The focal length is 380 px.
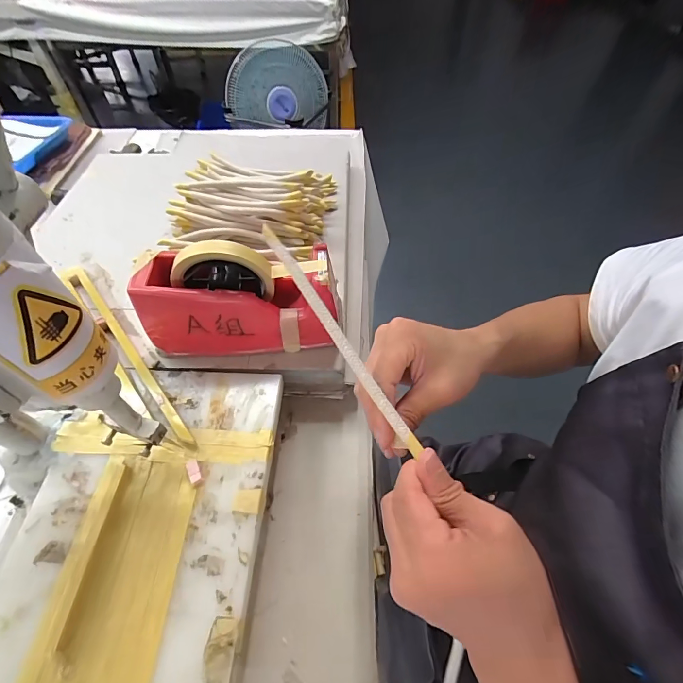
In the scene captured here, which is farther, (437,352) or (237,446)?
(237,446)

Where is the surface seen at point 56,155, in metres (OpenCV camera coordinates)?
(-0.531, -0.348, 0.712)

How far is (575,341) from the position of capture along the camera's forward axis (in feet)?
1.395

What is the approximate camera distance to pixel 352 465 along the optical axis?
1.350 ft

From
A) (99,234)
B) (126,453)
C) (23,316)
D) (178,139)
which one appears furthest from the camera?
(178,139)

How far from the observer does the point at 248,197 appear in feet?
1.623

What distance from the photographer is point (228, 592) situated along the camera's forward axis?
294 millimetres

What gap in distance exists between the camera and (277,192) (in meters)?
0.491

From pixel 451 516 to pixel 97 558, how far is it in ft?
0.905

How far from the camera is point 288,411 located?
45.6 centimetres

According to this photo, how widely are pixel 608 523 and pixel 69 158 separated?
0.971 metres

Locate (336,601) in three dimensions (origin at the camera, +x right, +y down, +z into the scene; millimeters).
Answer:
(-5, 235, 344)

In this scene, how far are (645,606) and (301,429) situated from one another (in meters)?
0.315

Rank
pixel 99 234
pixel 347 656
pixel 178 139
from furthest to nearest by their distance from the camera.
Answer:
pixel 178 139, pixel 99 234, pixel 347 656

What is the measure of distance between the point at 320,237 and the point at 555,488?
1.294 feet

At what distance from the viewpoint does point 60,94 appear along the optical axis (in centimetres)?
157.5

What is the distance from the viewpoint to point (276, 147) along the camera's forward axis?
737mm

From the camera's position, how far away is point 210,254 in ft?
1.114

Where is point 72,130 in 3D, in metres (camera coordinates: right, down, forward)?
(-0.536, -0.419, 0.759)

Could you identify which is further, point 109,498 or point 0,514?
point 0,514

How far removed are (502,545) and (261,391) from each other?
0.257 m

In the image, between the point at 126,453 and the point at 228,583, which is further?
the point at 126,453

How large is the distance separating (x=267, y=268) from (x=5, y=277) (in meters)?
0.210
